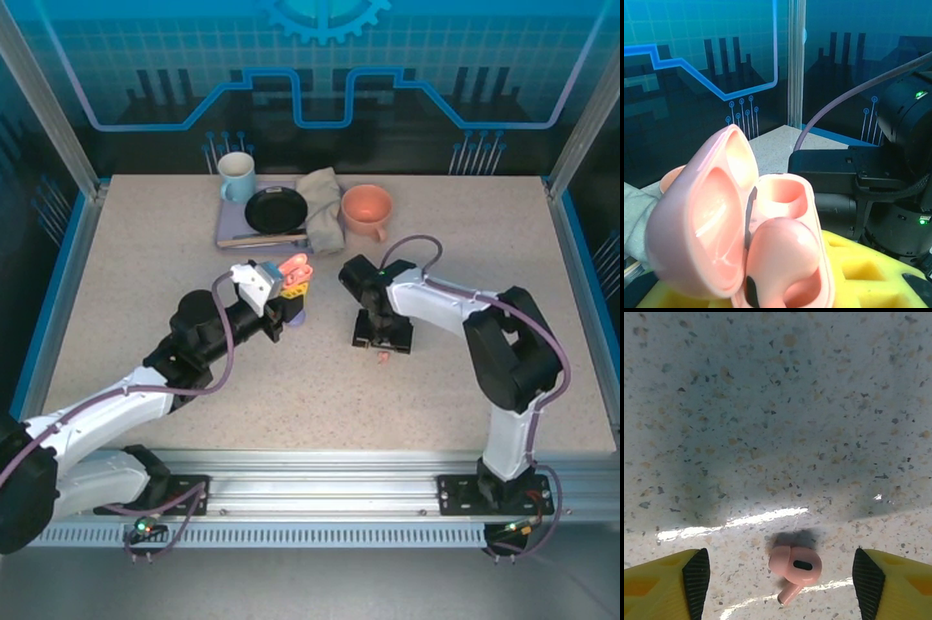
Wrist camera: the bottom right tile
Query: Work out how far left or right the lone pink earbud at x=794, y=563 is from the claw. Reply in plain English.
Result: Something like 0.6 centimeters to the right.
Query: The lone pink earbud at x=794, y=563 is how far from the camera? Reply in plain English.
Result: Looks like 10.5 centimeters.
